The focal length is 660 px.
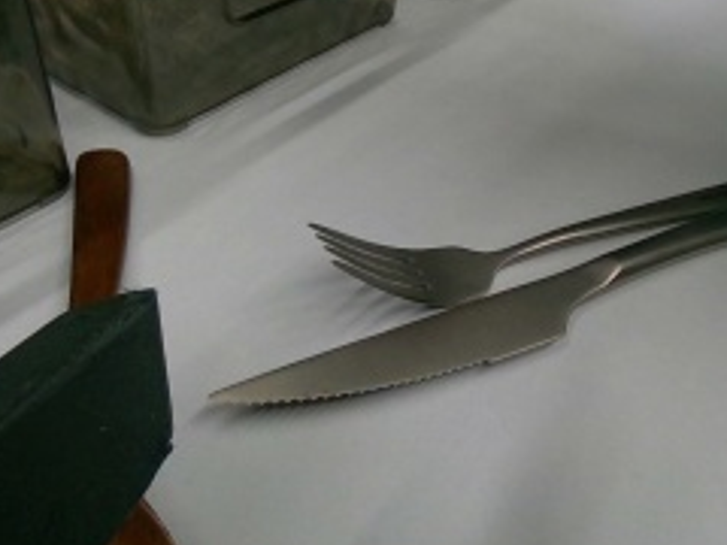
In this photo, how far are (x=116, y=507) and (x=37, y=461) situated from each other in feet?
0.053

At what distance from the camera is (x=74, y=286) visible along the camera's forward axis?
0.183m

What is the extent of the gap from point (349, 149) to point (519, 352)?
0.345 feet

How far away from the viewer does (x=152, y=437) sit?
0.278ft

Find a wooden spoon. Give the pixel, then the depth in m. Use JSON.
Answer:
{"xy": [101, 225], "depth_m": 0.197}

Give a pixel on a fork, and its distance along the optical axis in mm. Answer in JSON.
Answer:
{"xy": [452, 267], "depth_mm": 204}

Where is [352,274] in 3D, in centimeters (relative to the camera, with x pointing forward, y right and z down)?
(18.2, -0.2, 0.0)

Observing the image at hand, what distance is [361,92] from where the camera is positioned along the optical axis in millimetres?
274

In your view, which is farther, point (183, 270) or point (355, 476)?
point (183, 270)

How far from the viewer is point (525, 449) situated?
164 mm

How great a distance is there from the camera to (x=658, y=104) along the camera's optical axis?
0.966 feet

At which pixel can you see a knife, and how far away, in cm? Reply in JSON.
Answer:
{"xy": [468, 340], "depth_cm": 18.2}

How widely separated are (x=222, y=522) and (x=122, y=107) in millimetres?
154

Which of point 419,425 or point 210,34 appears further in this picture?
point 210,34

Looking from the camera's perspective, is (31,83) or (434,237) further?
(434,237)

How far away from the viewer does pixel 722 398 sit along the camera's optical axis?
18.0cm

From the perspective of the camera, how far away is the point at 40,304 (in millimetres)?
184

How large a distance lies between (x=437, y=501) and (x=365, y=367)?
3.8cm

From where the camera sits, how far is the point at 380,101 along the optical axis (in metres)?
0.271

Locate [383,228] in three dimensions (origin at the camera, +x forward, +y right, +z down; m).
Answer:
(0.217, 0.007, -0.014)
